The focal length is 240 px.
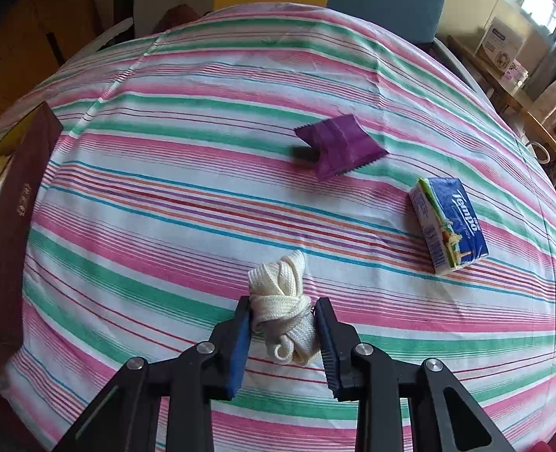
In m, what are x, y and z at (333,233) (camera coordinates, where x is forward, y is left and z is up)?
(0.157, -0.037, -0.005)

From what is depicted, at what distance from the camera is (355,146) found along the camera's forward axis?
0.154m

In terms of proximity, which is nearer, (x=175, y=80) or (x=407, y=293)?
(x=407, y=293)

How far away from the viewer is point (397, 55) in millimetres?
248

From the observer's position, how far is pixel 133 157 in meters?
0.174

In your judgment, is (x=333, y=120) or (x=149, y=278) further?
(x=333, y=120)

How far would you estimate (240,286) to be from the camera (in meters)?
0.138

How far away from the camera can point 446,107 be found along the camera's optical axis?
249 millimetres

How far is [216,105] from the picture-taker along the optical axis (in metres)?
0.206

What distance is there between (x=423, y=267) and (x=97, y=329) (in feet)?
0.775

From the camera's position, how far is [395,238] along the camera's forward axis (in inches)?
6.27

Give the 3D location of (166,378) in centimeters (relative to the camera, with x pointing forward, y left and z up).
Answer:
(6.2, 3.9, -5.2)

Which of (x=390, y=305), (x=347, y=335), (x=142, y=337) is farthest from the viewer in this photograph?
(x=390, y=305)

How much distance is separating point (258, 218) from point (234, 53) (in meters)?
0.244

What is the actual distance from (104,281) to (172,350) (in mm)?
69

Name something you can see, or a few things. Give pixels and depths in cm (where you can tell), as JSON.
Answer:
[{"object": "striped bench", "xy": [170, 187], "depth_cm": 16.4}, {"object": "dark red box", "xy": [11, 218]}]

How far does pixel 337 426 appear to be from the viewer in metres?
0.101

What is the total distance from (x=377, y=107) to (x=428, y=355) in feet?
0.795
